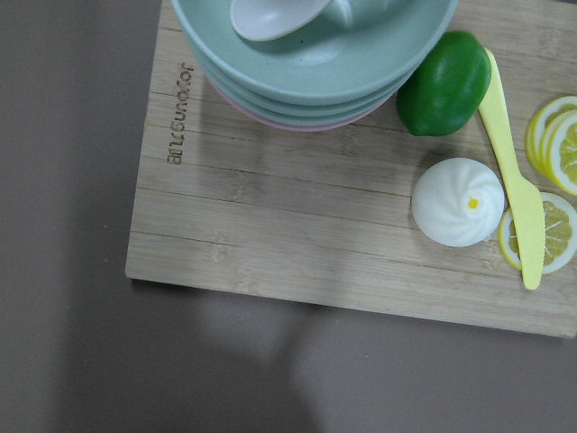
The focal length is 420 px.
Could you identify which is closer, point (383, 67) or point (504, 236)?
point (383, 67)

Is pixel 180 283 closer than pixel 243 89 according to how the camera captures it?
No

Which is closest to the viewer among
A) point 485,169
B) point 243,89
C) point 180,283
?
point 243,89

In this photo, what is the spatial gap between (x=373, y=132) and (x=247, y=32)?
11.4cm

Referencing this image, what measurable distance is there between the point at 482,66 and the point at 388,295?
0.164 meters

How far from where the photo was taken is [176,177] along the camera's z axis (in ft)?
0.965

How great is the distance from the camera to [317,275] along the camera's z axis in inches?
11.84

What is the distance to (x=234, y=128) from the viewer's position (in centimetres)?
29.4

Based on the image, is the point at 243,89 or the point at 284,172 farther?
the point at 284,172

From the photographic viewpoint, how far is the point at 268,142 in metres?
0.295

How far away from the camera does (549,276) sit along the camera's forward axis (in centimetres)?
30.6

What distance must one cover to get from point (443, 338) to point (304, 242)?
13.0 cm

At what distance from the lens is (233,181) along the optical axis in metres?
0.295

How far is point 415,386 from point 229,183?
20.6cm

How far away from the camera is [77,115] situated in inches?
12.00

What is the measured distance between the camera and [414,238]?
0.302 meters

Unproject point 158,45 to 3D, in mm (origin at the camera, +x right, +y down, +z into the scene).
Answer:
(-91, -118, 290)

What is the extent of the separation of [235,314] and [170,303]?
49mm

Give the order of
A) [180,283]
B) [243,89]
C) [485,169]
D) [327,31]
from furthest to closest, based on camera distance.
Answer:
[180,283]
[485,169]
[327,31]
[243,89]

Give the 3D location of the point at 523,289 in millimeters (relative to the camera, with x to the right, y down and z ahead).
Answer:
(172, 54, 306)

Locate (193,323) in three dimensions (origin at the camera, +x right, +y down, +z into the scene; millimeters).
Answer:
(-72, 81, 311)

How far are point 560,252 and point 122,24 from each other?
0.358 metres

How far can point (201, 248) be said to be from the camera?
0.975ft
